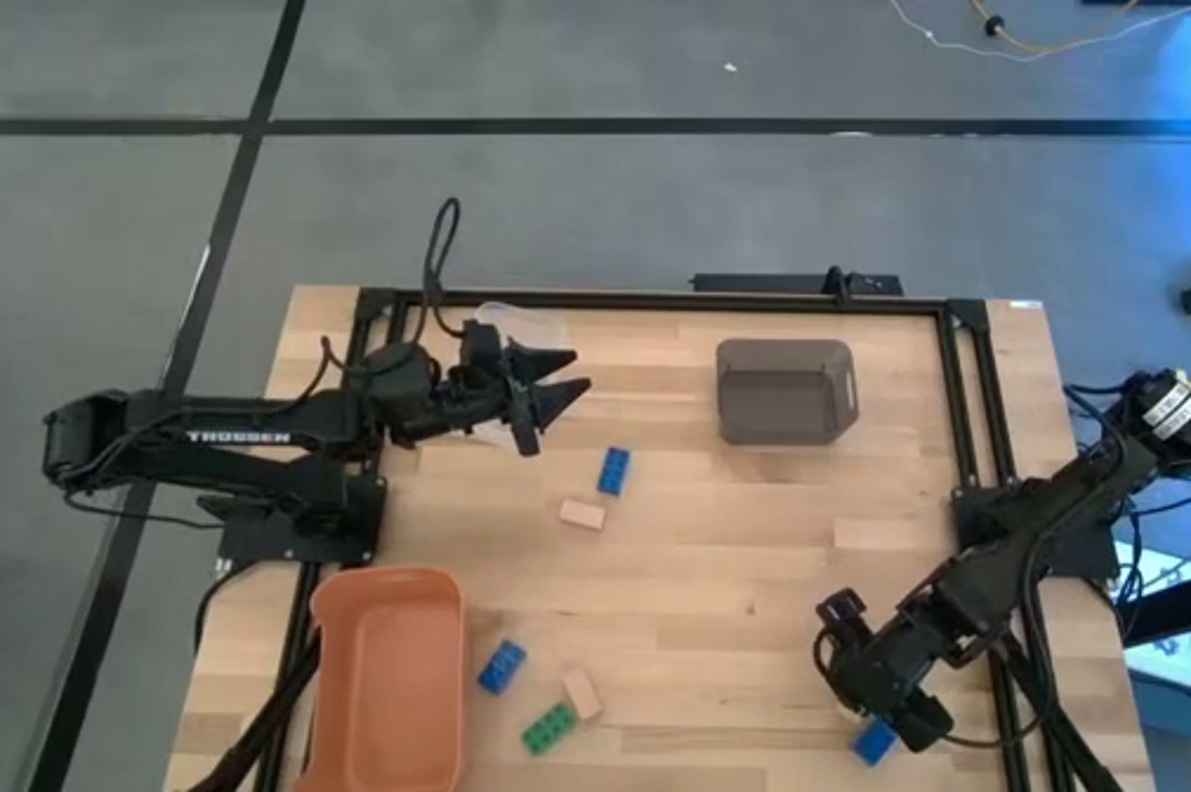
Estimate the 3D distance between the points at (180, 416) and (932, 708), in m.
0.819
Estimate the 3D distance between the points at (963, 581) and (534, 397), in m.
0.454
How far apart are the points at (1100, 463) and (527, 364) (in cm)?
58.4
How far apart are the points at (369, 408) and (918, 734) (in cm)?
66.3
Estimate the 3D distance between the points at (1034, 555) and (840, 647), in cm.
26.2
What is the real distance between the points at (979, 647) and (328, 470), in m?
0.755
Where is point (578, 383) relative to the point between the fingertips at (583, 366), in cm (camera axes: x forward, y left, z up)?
-3.2, 0.2, -2.0
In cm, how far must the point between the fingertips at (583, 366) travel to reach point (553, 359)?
4.1
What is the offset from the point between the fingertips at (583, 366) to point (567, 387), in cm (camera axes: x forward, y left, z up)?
-3.8, 1.4, -2.6
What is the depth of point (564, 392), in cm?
81.3
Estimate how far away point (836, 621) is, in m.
0.852
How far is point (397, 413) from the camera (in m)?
0.751
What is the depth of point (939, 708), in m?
0.810
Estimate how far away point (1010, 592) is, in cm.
68.5
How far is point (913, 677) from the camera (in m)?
0.703
